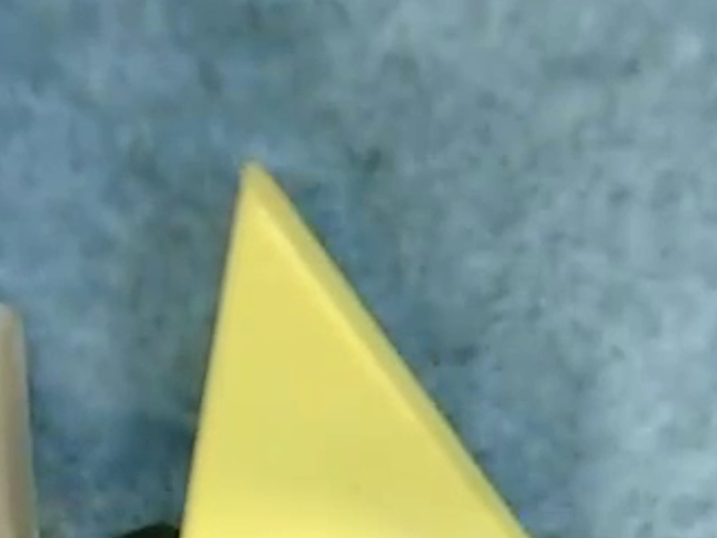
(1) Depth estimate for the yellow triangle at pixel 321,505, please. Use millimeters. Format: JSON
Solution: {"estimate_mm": 101}
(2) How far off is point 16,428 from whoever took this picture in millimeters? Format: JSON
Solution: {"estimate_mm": 106}
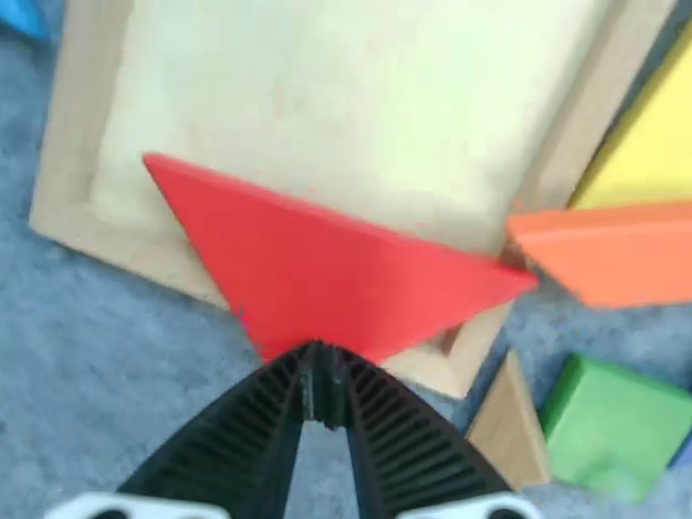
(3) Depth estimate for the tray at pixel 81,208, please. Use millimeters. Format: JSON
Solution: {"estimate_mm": 128}
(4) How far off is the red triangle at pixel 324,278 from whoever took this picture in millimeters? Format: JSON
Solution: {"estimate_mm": 123}
